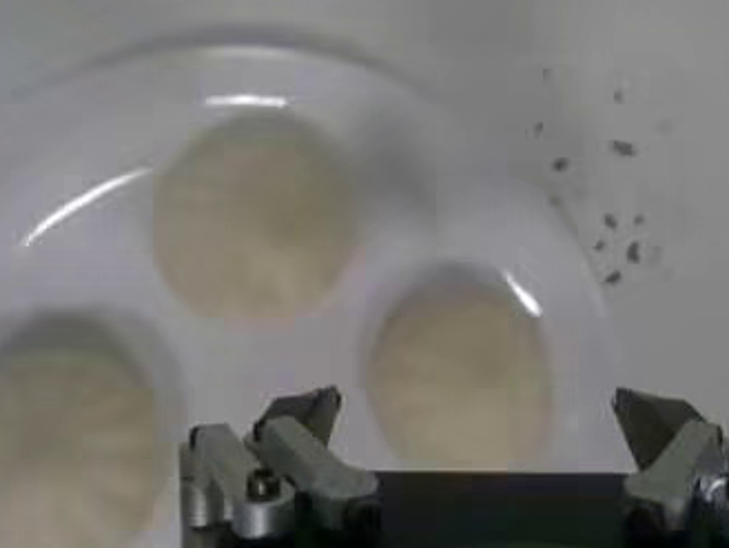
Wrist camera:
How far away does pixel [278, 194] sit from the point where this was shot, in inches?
Roughly 12.6 in.
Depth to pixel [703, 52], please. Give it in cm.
40.2 cm from the camera.
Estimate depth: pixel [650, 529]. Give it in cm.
The camera is 14.6 cm from pixel [650, 529].
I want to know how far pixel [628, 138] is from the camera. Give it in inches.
The camera is 15.0 in from pixel [628, 138].
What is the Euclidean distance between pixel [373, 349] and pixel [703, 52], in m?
That's roughly 0.262 m.
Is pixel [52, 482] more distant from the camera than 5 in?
yep
